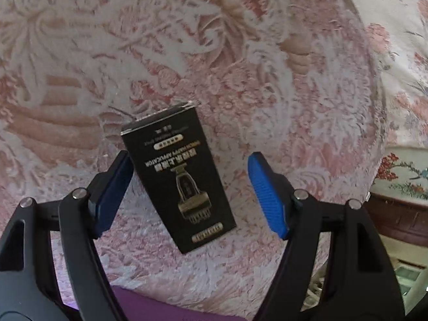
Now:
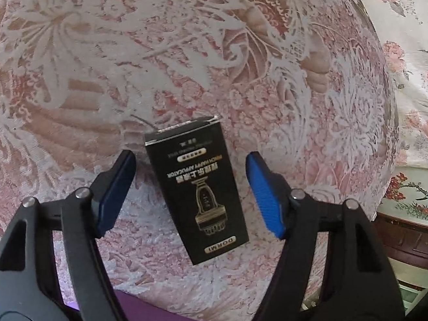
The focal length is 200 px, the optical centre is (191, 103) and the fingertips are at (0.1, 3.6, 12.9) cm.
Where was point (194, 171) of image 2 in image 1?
[172, 158]
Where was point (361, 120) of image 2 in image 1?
[347, 101]
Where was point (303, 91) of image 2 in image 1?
[284, 73]
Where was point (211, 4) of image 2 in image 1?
out of view
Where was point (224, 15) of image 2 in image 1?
[198, 0]
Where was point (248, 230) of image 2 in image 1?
[236, 216]
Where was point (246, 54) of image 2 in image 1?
[222, 39]
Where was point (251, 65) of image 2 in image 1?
[228, 49]
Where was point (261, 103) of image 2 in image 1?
[240, 87]
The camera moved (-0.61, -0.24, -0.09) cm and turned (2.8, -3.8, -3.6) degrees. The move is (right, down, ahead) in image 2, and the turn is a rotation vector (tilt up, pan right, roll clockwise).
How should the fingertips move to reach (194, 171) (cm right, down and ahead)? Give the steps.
Same point in image 1: (172, 158)
Lens distortion: small
Corrected for the turn = (172, 158) rotated by (-2.8, 3.8, 3.6) degrees = (181, 167)
Parallax in x = 181 - 194 = -13 px
Pixels from centre = 181 - 191 = -10 px
Depth = (focal length · move right - pixels from centre · move ahead) / parallax = (200 · (-0.61) - (-10) · (-0.09)) / (-13) = (-122 - 0.9) / (-13) = -122.9 / (-13) = 9.5 cm
Right of the camera = (x - centre x) · depth / focal length = (194 - 191) · 9.5 / 200 = 0.1 cm
Down from the camera = (y - centre y) · depth / focal length = (171 - 103) · 9.5 / 200 = 3.2 cm
From the fingertips = (right, down, depth) - fingertips = (0.1, 3.2, 9.5) - (0.1, 3.6, 12.9) = (0.0, -0.4, -3.4) cm
Is that point where the fingertips would close? maybe
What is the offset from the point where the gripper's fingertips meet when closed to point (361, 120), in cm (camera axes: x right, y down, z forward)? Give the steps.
Same point in image 1: (347, 101)
Lens distortion: too large to triangulate
Depth ≈ 19.4 cm
Right of the camera ≈ 22.6 cm
Down from the camera ≈ 2.2 cm
From the fingertips = (right, down, depth) - fingertips = (22.6, 2.2, 19.4) - (0.1, 3.6, 12.9) = (22.5, -1.4, 6.5) cm
Is that point where the fingertips would close? no
